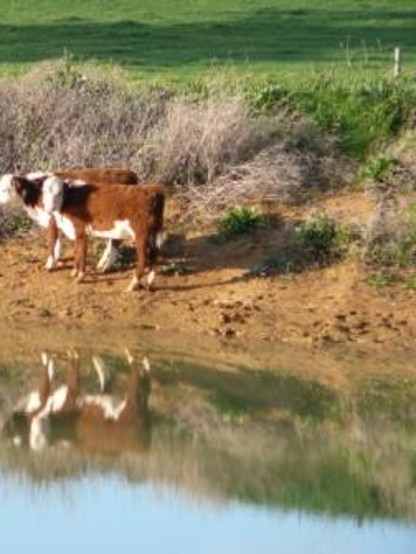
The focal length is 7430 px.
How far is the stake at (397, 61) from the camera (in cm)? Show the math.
Endpoints: (397, 46), (397, 76)
Actual size ≈ 36.2 cm
Size in pixels = 76 − 46 = 30 px
Distance from the camera = focal length × actual size / size in pixels = 7430 × 36.2 / 30 = 8965.5 cm
